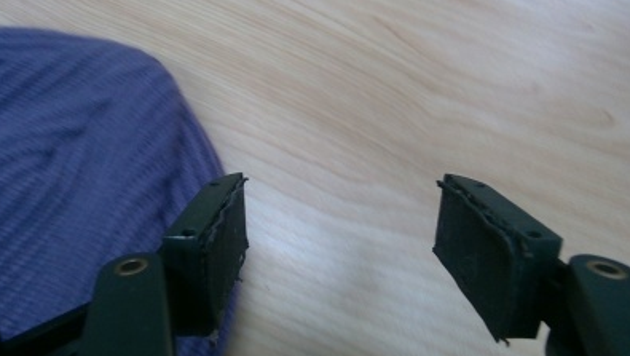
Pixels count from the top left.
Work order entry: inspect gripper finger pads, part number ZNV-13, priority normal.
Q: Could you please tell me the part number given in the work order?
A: ZNV-13
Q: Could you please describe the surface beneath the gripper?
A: A light wood-grain surface
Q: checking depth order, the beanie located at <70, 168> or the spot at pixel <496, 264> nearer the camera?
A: spot at pixel <496, 264>
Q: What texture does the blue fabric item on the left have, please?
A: Ribbed, with raised lines
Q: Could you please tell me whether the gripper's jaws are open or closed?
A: The gripper's jaws are open.
